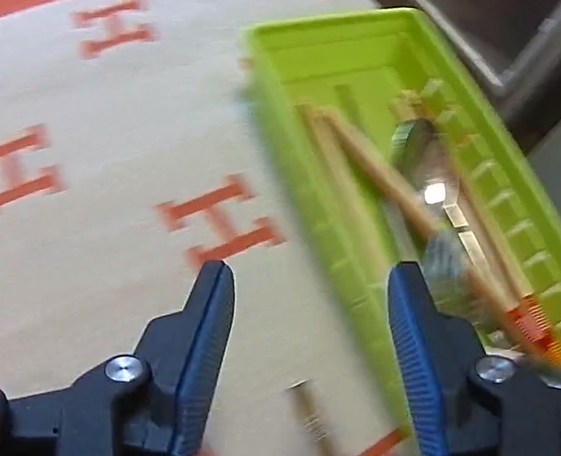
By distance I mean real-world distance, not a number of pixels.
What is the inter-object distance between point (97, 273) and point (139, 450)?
0.168m

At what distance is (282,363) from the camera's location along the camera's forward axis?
0.229 m

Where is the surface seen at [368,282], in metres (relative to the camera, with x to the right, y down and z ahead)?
(0.036, 0.023, 0.203)

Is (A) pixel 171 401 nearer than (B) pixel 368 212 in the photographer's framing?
Yes

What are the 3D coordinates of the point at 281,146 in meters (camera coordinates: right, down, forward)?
(0.000, -0.041, 0.251)

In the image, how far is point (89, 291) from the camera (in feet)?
0.731

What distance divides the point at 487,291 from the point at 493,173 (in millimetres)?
67

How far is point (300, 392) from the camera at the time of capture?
22.4 cm

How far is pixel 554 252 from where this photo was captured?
0.775 feet

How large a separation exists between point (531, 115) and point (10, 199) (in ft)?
2.329

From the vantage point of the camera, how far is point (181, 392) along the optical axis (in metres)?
0.081

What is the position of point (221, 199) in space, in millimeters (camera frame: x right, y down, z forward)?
(-31, -14, 257)

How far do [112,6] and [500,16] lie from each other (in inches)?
21.34

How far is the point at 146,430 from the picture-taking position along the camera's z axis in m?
0.076

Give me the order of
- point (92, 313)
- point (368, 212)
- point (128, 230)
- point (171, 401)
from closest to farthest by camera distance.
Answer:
point (171, 401) → point (92, 313) → point (128, 230) → point (368, 212)

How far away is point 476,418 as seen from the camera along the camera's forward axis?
0.075m

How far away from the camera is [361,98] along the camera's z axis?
0.302m

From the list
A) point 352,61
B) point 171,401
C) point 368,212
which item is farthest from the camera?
point 352,61

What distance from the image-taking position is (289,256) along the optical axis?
25.1 centimetres

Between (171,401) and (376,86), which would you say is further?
(376,86)

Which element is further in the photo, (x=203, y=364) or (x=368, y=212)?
(x=368, y=212)

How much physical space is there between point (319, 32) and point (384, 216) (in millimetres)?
112

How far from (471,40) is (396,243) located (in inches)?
21.48
